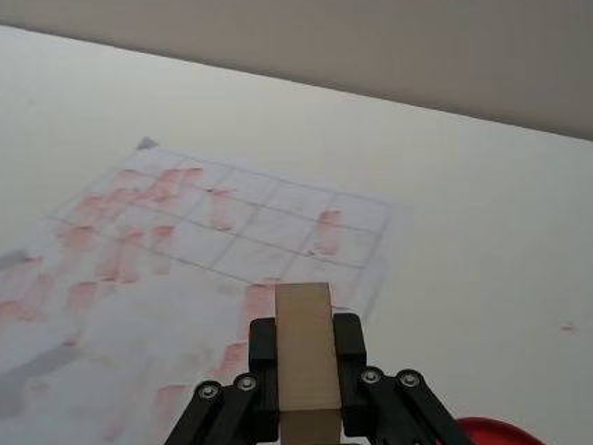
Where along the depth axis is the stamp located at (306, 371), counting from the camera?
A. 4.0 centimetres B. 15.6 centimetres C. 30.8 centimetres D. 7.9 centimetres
B
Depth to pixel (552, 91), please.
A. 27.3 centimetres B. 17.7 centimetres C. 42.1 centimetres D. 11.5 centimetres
C
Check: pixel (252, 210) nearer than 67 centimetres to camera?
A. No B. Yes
B
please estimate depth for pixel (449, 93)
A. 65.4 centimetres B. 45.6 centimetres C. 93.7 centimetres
B
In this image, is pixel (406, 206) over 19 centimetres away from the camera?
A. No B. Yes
B
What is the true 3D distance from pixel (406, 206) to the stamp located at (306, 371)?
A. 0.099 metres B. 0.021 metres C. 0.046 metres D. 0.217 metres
D
